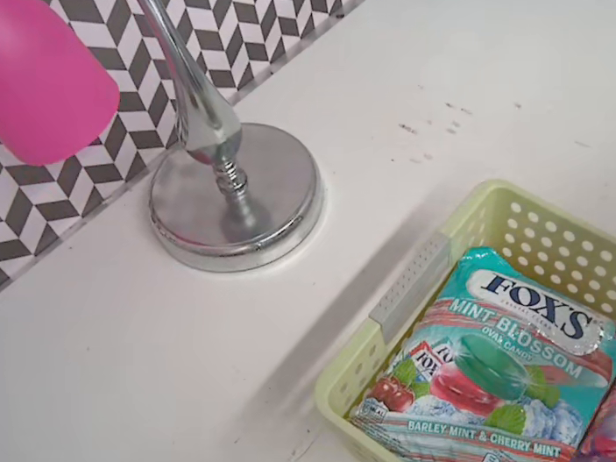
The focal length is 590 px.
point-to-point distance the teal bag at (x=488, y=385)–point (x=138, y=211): 34.9 cm
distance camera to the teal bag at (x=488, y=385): 35.2 cm
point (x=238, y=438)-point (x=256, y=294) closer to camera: point (x=238, y=438)
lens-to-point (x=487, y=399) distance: 34.7 cm
